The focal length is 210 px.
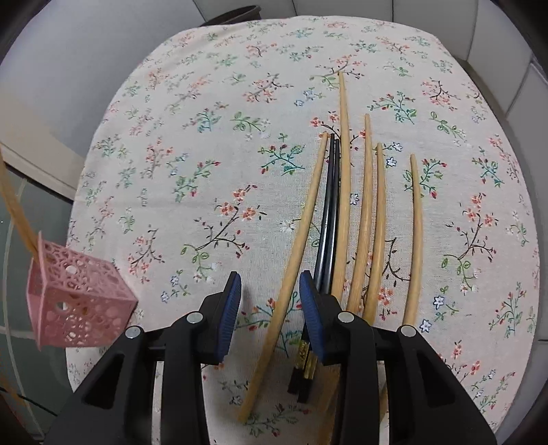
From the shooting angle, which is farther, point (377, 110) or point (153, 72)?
point (153, 72)

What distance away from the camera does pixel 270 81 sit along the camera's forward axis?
0.657ft

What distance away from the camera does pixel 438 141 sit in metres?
0.131

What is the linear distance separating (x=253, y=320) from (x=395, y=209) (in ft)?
0.413

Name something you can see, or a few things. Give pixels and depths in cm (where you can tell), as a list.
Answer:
- floral tablecloth [212, 137]: 19.5 cm
- pink perforated holder [74, 298]

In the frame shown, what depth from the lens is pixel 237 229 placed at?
159 mm

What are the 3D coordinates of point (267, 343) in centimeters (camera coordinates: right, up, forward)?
(-0.2, -7.8, 12.6)

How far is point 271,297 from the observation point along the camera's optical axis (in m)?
0.137

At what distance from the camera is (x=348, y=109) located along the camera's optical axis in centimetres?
16.3

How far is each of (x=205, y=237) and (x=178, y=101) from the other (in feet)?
0.693

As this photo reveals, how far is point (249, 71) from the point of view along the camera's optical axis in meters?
0.217

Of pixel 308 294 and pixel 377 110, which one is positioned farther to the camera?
pixel 377 110

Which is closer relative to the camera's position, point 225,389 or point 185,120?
point 225,389

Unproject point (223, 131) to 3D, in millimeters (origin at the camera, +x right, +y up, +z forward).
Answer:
(-47, 96, 194)

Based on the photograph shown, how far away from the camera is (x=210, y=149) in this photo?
0.626 ft

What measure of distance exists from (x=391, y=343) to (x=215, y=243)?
13.7 centimetres

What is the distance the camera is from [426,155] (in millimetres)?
132

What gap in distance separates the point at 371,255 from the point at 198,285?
0.128 meters
